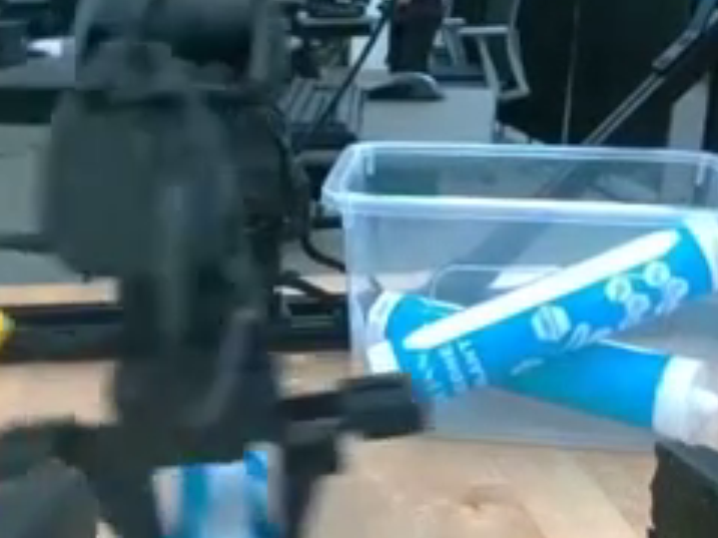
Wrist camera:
Operator: Camera distance of the surface at 319,344 (inches)? Reply in plain English.
Robot: Estimated at 28.0 inches.
Operator: How far does the camera sit from the surface at 668,533 (inches)? Reply in plain English.
Robot: Roughly 4.1 inches.
Operator: The surface at 392,259 — depth (inches)? Reply in plain English.
Robot: Roughly 22.0 inches from the viewpoint.
Operator: Please estimate how far the surface at 668,533 lies from the surface at 154,392. Answer in inches. Reply in plain English.
Robot: Just about 9.3 inches.
Operator: Range to the surface at 692,256 (inches)? Reply in plain English.
Robot: About 19.5 inches.
Operator: Check: the surface at 154,392 nearer than 5.7 inches to camera? (yes/no)
Robot: No
Operator: depth of the surface at 380,320
Answer in inches. Reply in plain English.
Robot: That's 21.7 inches.
Operator: Quick one: depth of the surface at 196,308 (inches)? Reply in plain English.
Robot: I'd say 12.4 inches.
